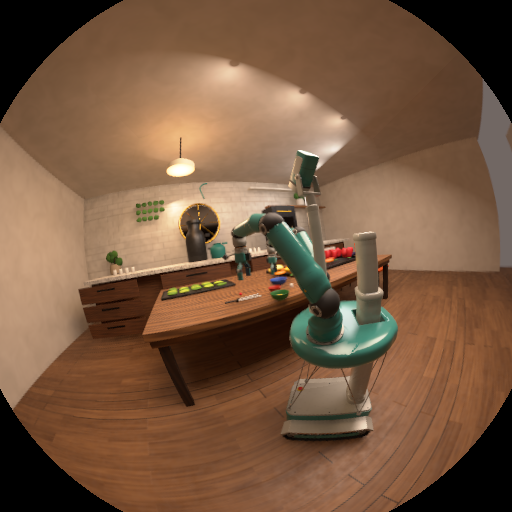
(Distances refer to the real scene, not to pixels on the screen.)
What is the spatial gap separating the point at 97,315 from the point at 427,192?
296.96 inches

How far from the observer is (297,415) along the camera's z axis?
69.1cm

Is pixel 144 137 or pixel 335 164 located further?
pixel 335 164

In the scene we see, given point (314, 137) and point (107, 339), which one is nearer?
point (107, 339)

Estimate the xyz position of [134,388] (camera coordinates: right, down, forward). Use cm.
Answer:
(-122.1, 133.2, 107.4)

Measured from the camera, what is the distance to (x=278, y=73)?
3.917ft

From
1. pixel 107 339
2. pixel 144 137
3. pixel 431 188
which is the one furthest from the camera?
pixel 431 188

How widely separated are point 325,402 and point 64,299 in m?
4.195

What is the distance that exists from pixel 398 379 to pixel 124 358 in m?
3.056

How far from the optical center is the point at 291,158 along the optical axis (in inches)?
143.30

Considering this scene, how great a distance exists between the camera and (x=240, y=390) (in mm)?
1191

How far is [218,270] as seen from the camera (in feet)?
9.521

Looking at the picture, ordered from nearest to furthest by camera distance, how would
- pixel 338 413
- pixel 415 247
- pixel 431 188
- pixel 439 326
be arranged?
pixel 338 413 < pixel 439 326 < pixel 431 188 < pixel 415 247

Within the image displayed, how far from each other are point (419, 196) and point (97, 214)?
8.370 m

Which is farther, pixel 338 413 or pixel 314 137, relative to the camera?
pixel 314 137

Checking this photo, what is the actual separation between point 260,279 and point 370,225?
4.407 metres

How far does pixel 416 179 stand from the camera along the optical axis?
286.2 centimetres

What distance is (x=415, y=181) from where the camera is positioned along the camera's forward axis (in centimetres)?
290.7

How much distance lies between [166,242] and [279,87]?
3.979 meters

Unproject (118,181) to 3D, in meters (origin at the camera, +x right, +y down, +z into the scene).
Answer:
(-3.148, -1.706, 2.841)

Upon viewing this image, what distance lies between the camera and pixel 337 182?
535.1cm

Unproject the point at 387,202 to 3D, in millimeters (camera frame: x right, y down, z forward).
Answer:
(3820, -1554, 3871)

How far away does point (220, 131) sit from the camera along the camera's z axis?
90.79 inches
